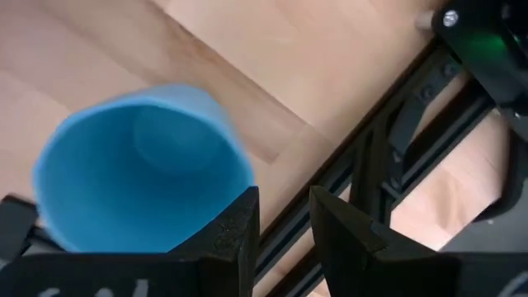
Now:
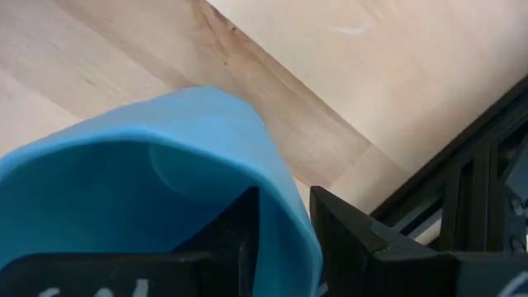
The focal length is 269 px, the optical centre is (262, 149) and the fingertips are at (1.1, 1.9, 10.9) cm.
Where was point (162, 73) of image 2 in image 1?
[141, 73]
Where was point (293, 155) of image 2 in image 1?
[248, 134]
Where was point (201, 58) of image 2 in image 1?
[172, 61]
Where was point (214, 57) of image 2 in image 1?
[182, 60]
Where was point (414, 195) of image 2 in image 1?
[338, 160]
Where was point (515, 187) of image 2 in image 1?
[395, 143]
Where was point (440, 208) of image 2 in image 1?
[351, 172]
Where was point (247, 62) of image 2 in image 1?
[207, 63]
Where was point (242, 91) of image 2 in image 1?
[204, 85]
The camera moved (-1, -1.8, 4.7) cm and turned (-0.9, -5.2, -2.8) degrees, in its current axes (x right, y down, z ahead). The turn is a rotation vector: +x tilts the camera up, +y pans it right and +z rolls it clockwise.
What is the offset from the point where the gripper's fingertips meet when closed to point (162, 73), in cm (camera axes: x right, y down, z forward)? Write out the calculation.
Match in image 1: (141, 73)
Lens distortion: small
Without the rotation = (141, 73) rotated by (0.9, 5.2, 2.8) degrees = (173, 66)
Disparity in x = 173 - 162 = 11 px
Pixels from centre = 173 - 262 = -89 px
Depth = (focal length * move right - pixels from centre * move ahead) / disparity = (269 * (-1) - (-89) * 4.7) / 11 = (-269 - (-418.3)) / 11 = 149.3 / 11 = 13.6 cm
Right of the camera = (x - centre x) * depth / focal length = (162 - 262) * 13.6 / 269 = -5.1 cm
Down from the camera = (y - centre y) * depth / focal length = (73 - 149) * 13.6 / 269 = -3.8 cm
From the fingertips = (right, down, depth) - fingertips = (-5.1, -3.8, 13.6) - (1.1, 1.9, 10.9) = (-6.2, -5.7, 2.7) cm
Between the fingers? no
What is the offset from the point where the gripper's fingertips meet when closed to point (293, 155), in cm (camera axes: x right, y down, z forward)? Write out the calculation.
Match in image 1: (248, 134)
Lens distortion: small
Without the rotation = (248, 134) rotated by (0.9, 5.2, 2.8) degrees = (273, 130)
Disparity in y = 130 - 155 = -25 px
Pixels from centre = 130 - 149 = -19 px
Depth = (focal length * move down - pixels from centre * move ahead) / disparity = (269 * (-1.8) - (-19) * 4.7) / (-25) = (-484.2 - (-89.3)) / (-25) = -394.9 / (-25) = 15.8 cm
Right of the camera = (x - centre x) * depth / focal length = (293 - 262) * 15.8 / 269 = 1.8 cm
Down from the camera = (y - centre y) * depth / focal length = (155 - 149) * 15.8 / 269 = 0.4 cm
From the fingertips = (right, down, depth) - fingertips = (1.8, 0.4, 15.8) - (1.1, 1.9, 10.9) = (0.7, -1.5, 4.9) cm
Between the fingers? no
